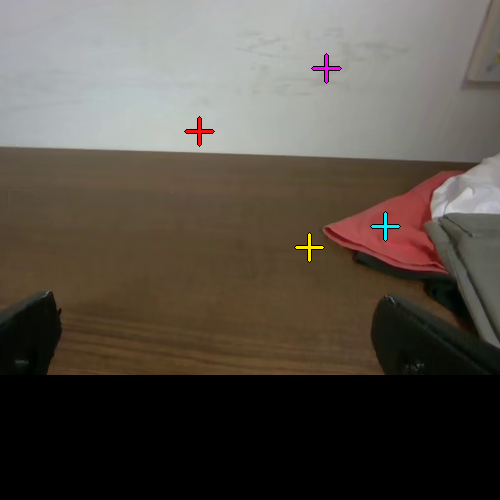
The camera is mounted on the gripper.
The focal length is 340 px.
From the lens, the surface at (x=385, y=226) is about 42.6 cm away.
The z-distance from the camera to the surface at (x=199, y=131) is 61.6 cm.
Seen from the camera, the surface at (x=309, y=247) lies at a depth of 40.4 cm.
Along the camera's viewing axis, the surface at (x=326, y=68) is 56.1 cm out.
